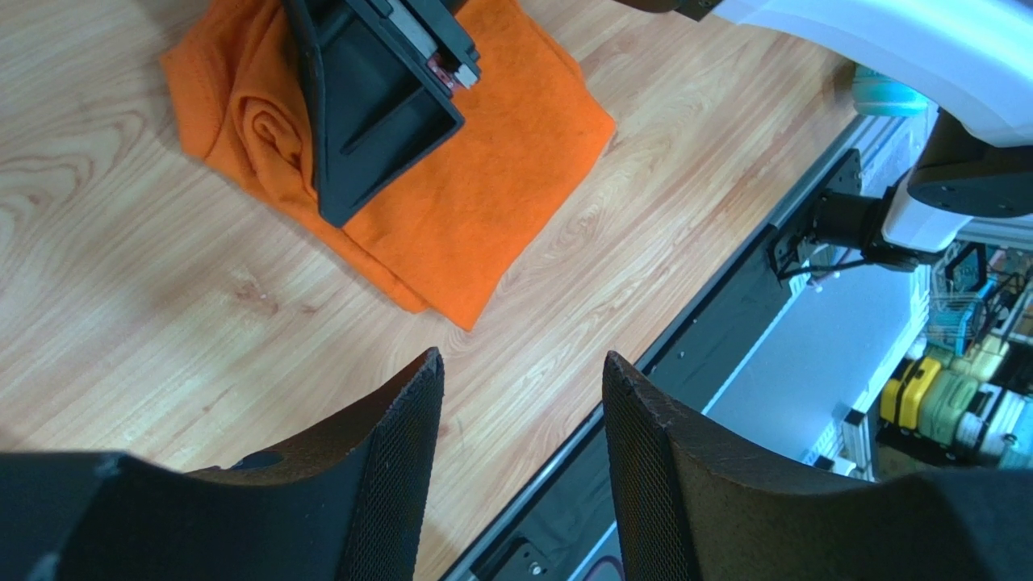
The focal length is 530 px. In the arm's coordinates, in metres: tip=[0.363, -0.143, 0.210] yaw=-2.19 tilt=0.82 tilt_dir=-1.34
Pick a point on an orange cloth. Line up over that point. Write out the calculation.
Orange cloth: pixel (442, 231)
Spot straight below the gripper: (325, 246)
Error right in the picture ≈ 0.066 m
Error up in the picture ≈ 0.006 m
Picture right, in the arm's axes = (cos(yaw), sin(yaw)) = (cos(-2.19), sin(-2.19)) = (-0.580, -0.814)
Picture up, in the arm's axes = (-sin(yaw), cos(yaw)) = (0.814, -0.580)
Move = error right × picture right + error up × picture up = 0.066 × (-0.580, -0.814) + 0.006 × (0.814, -0.580) = (-0.033, -0.057) m
Target = tip + move = (0.363, -0.143) + (-0.033, -0.057) = (0.330, -0.200) m
Distance to move = √((-0.033)² + (-0.057)²) = 0.066 m
Lined up before the move (within 0.02 m)? 0.066 ≥ 0.02, so no
